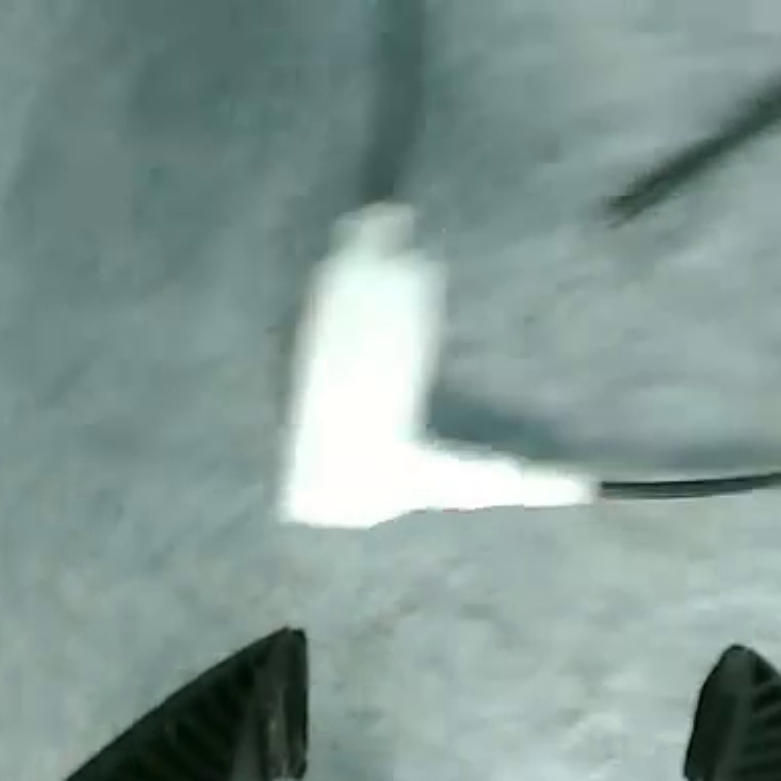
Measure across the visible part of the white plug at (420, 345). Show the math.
Actual size ≈ 6.2 cm
Edge pixels: (405, 208), (438, 508)
Size in the image = √((438 - 405)² + (508 - 208)²) = 302 px
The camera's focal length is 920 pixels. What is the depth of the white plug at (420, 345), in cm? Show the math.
Depth = focal length · actual size / size in the image = 920 · 6.2 / 302 = 18.9 cm
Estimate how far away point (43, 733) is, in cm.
20.5
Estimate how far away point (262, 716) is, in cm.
11.3
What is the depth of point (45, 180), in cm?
18.3
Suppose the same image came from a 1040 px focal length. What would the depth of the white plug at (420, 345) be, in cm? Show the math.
Depth = focal length · actual size / size in the image = 1040 · 6.2 / 302 = 21.4 cm
